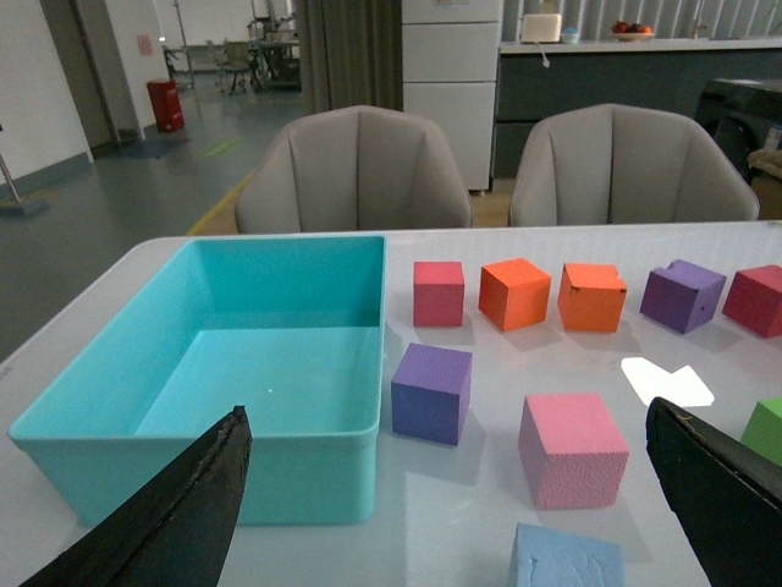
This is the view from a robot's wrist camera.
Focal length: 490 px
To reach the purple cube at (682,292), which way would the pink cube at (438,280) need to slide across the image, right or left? right
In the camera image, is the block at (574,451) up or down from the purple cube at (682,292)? down
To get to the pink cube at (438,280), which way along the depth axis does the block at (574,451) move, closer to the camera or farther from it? farther
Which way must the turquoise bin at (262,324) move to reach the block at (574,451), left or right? right
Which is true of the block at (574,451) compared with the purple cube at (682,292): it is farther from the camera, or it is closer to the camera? closer
